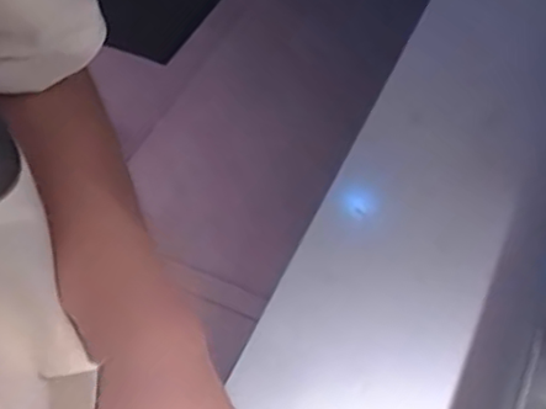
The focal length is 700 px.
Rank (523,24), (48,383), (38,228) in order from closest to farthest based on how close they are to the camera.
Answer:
(38,228)
(48,383)
(523,24)

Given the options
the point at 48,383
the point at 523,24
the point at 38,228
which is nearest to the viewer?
the point at 38,228

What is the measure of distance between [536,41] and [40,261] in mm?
1090

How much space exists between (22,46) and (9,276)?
97 mm

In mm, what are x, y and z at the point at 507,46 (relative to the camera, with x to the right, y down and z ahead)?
(412, -278, 1206)

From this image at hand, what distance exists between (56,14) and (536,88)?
1053mm

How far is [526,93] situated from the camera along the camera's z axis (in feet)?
3.886

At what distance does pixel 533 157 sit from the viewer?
1.171m

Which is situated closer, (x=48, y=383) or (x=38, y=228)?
(x=38, y=228)

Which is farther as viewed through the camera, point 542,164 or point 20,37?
point 542,164

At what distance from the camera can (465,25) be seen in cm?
114.6

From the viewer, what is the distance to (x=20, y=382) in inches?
13.23

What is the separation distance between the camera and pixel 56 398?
0.344m

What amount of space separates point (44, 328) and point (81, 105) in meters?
0.099

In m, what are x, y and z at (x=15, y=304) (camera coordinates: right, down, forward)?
(-0.106, 0.041, 0.292)

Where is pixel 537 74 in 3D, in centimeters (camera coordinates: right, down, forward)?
(46.3, -22.7, 119.9)

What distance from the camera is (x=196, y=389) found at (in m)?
0.262

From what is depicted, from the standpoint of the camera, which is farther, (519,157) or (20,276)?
(519,157)

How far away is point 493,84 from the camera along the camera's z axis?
4.023 ft

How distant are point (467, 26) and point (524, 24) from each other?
0.315 feet

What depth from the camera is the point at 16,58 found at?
30.0 centimetres

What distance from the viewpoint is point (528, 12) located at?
1.138 meters

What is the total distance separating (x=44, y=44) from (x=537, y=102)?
1.039 meters
